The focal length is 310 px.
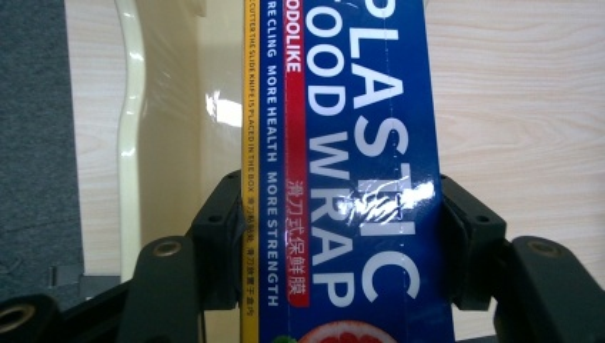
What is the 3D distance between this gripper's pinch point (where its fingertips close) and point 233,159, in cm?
21.6

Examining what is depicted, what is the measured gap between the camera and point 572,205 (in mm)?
391

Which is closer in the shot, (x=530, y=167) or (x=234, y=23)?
(x=234, y=23)

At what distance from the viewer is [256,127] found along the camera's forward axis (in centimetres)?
8.8

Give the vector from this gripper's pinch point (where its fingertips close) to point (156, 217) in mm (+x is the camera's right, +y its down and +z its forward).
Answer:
(-94, 19, 64)

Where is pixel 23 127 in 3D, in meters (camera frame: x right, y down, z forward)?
(-0.815, -0.128, 0.896)

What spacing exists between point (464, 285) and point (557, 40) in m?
0.446

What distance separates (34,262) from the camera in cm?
91.3

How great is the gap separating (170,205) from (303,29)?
0.156m

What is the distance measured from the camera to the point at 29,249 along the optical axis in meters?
0.909

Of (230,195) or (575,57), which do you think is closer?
(230,195)

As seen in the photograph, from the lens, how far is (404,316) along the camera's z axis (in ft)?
0.261

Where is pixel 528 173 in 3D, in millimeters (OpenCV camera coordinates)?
(278, 2, 378)

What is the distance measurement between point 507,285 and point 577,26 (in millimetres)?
473

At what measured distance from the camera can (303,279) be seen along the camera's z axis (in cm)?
8.0

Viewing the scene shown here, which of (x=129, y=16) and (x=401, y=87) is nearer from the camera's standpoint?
(x=401, y=87)

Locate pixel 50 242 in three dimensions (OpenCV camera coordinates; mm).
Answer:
(-753, 210, 917)

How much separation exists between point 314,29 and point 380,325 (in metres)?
0.085

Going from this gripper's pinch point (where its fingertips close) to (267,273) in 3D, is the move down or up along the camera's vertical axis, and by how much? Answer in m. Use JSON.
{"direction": "down", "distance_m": 0.019}

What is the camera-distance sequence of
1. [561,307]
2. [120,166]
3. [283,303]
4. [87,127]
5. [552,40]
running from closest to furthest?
[561,307], [283,303], [120,166], [87,127], [552,40]

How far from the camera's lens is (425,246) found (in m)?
0.083

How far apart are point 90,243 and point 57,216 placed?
2.681 feet

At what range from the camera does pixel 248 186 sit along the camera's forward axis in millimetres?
85

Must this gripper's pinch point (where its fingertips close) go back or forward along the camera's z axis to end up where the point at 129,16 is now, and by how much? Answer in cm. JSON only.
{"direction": "forward", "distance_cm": 4.8}

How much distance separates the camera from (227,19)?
0.310 m

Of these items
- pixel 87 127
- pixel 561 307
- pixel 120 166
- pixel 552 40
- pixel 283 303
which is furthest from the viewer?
pixel 552 40

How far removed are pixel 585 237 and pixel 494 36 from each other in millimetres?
284
